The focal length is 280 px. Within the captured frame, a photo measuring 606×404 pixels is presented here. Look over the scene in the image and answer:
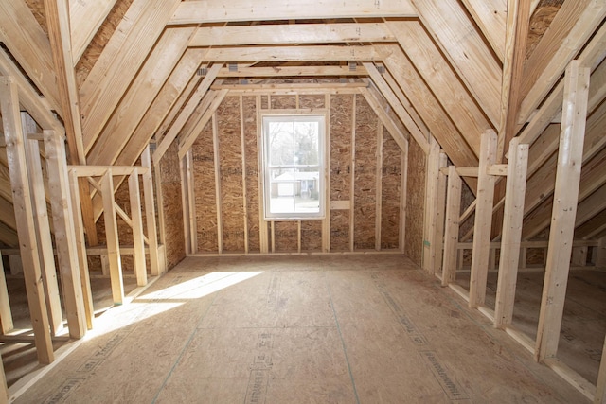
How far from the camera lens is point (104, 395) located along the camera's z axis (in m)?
1.88

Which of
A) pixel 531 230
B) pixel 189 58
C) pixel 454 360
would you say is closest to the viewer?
pixel 454 360

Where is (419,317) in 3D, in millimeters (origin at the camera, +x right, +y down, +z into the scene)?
(1146, 1132, 2779)

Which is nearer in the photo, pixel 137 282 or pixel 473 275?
pixel 473 275

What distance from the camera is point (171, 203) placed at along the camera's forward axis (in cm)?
431

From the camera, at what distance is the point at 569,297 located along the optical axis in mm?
3246

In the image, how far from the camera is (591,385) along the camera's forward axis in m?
1.82

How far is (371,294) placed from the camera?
3.29 meters

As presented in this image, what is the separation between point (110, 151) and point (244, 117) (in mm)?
2244

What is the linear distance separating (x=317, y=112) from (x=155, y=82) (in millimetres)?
2574

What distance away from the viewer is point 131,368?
6.96 ft

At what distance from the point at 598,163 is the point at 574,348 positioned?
1.86 m

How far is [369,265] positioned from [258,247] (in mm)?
1992

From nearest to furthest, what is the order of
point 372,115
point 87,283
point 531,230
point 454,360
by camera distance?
point 454,360, point 87,283, point 531,230, point 372,115

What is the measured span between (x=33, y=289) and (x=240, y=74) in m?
3.20

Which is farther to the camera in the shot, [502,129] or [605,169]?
[605,169]

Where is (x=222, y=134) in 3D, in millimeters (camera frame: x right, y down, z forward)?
(-1354, -1138, 4801)

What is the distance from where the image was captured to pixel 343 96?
186 inches

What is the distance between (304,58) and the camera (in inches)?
127

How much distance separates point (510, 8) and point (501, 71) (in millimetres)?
435

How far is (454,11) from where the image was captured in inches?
87.9

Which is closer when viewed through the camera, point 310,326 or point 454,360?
point 454,360

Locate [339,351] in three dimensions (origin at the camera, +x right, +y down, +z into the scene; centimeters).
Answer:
(29, 120, 228)
